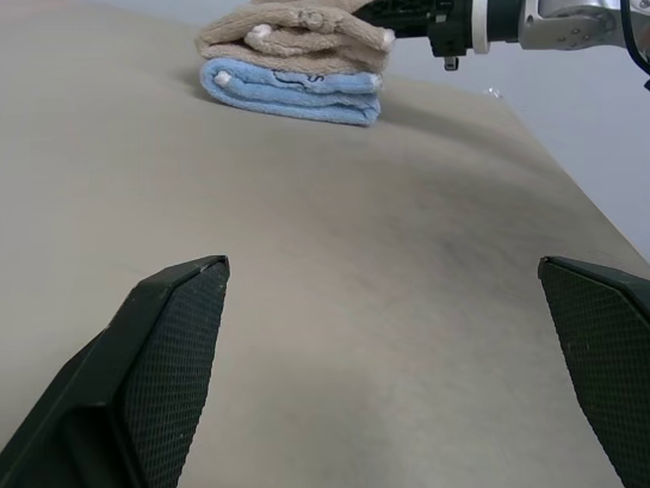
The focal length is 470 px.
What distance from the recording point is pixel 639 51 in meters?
0.315

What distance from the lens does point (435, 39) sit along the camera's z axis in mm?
367

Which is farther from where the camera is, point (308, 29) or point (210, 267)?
point (308, 29)

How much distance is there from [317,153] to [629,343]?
280mm

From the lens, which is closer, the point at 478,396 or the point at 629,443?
the point at 629,443

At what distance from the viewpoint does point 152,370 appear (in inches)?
2.64

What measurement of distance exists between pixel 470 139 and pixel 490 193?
11.4 cm

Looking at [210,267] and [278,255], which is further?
[278,255]

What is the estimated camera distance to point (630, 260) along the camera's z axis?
0.954ft

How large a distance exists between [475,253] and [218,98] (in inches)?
9.37

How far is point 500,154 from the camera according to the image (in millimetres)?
407

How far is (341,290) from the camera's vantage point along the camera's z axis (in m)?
0.202

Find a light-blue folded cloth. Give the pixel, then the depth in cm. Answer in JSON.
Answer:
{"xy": [293, 87], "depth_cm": 36.8}

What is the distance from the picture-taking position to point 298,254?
0.716 feet

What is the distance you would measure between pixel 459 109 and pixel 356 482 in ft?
1.478

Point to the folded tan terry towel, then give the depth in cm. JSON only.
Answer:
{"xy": [301, 26], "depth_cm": 36.1}

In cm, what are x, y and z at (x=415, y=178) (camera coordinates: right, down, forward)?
(6.5, -4.7, 33.1)

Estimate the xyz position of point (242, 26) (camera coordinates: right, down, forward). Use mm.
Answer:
(-64, -170, 362)

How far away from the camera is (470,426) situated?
0.525 feet
